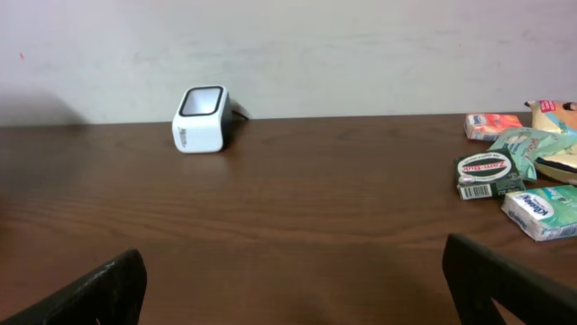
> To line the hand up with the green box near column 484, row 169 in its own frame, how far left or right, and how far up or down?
To center the green box near column 484, row 169 on the tool axis, the gripper moves 9.5 inches to the right and 3.4 inches down.
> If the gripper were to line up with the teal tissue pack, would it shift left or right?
Right.
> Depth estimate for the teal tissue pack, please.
The camera is 11.7 inches from the teal tissue pack.
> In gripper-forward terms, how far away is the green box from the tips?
Approx. 9.9 inches.
